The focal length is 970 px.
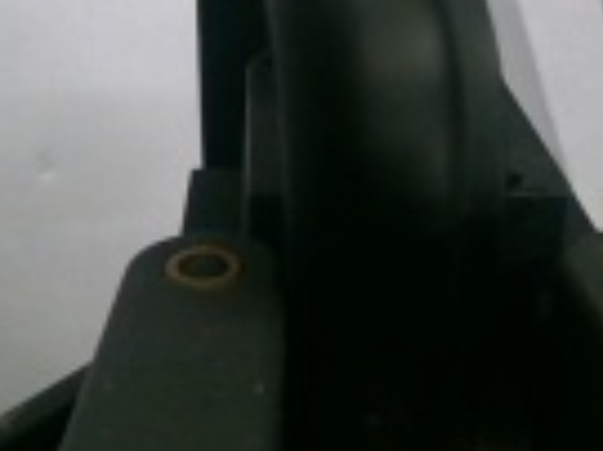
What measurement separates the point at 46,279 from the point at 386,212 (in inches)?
5.83

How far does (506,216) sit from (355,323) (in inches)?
0.62

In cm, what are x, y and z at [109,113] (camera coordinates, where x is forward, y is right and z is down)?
(22.9, -4.6, -2.7)

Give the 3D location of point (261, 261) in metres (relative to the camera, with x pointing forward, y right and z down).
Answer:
(0.081, -0.003, 0.003)

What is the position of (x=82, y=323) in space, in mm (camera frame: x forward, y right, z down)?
(214, -48, 21)

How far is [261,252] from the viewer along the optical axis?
0.082m

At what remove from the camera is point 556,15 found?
43.0 cm

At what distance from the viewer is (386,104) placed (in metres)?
0.072

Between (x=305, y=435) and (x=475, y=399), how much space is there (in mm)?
15

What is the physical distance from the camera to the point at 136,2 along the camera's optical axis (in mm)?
241

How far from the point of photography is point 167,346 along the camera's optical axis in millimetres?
69

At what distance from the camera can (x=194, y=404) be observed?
0.209ft

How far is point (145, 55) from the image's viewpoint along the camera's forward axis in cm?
24.1

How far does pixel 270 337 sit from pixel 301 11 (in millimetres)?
25

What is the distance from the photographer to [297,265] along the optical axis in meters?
0.079

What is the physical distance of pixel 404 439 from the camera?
83 mm

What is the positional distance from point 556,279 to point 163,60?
7.11 inches

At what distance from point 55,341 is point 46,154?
4.1 centimetres
